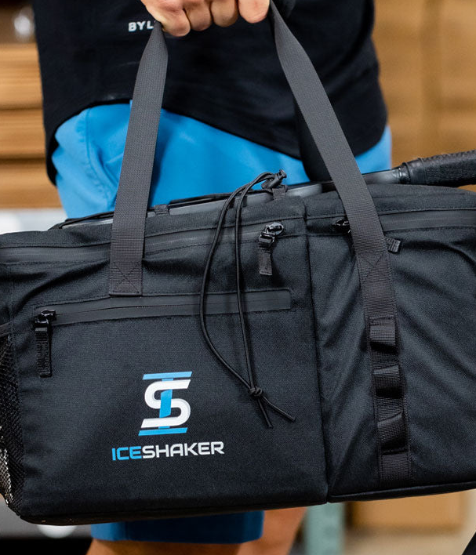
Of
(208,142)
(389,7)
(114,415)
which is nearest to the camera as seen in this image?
(114,415)

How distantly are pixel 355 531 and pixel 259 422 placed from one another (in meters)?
1.81

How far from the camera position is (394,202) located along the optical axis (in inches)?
29.8

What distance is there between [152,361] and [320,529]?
1606 millimetres

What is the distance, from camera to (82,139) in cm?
87

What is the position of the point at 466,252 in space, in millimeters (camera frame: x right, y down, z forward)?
(155, -17, 758)

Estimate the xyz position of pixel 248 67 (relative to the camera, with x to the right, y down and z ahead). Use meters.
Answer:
(0.01, -0.16, 0.88)

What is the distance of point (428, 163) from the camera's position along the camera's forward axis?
810mm

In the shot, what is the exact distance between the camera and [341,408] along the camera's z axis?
0.74 meters

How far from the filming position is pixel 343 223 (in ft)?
2.45

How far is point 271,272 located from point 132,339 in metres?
0.10

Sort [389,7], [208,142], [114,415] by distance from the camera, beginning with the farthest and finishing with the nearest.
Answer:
[389,7] > [208,142] > [114,415]

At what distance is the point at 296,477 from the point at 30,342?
199 millimetres

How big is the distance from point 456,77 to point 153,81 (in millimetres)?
1896

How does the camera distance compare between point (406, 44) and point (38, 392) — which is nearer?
point (38, 392)

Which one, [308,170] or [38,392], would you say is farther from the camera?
[308,170]

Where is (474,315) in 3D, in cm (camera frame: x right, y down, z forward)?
(16, 3, 76)

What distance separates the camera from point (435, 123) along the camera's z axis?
8.47 feet

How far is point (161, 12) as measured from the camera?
757mm

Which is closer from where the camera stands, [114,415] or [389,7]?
[114,415]

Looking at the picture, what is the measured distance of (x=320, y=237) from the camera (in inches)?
29.4

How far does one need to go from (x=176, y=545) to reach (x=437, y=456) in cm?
23

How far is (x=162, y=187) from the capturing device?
0.87 m
